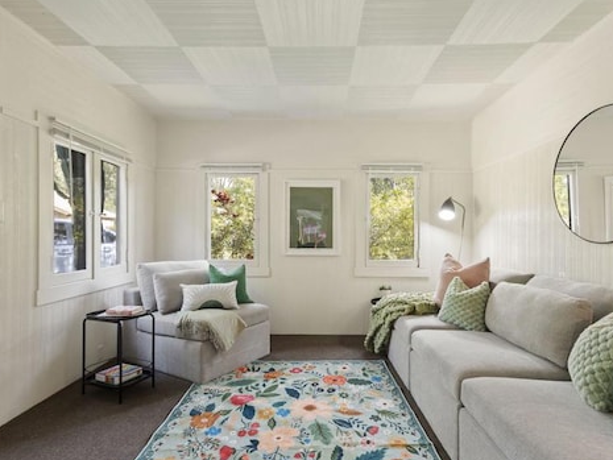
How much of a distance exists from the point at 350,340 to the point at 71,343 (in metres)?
2.61

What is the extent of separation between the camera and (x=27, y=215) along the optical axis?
8.17 feet

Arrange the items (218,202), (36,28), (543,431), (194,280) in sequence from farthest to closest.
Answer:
(218,202)
(194,280)
(36,28)
(543,431)

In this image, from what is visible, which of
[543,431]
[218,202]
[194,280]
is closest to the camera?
[543,431]

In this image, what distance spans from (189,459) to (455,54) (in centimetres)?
318

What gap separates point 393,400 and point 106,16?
3.19m

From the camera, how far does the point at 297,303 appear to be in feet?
13.8

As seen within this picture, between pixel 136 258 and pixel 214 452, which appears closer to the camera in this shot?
pixel 214 452

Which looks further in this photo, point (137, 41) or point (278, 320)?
point (278, 320)

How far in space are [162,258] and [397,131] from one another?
3161 mm

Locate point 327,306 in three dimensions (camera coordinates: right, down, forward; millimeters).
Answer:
(254, 900, 4188)

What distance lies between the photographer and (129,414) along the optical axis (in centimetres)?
243

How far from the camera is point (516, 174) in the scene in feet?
10.5

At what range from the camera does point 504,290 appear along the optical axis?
257 centimetres

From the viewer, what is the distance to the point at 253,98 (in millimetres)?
3578

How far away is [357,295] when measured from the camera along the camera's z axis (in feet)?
13.7

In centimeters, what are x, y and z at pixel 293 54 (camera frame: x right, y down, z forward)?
(-9, -132, 272)

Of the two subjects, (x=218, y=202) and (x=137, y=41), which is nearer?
(x=137, y=41)

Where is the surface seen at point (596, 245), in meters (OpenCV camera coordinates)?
(1.89, 0.10, 2.28)

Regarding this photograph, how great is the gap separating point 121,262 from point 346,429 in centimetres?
269

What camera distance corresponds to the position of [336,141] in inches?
166

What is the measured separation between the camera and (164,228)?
4278 mm

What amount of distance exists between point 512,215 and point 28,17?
13.1 feet
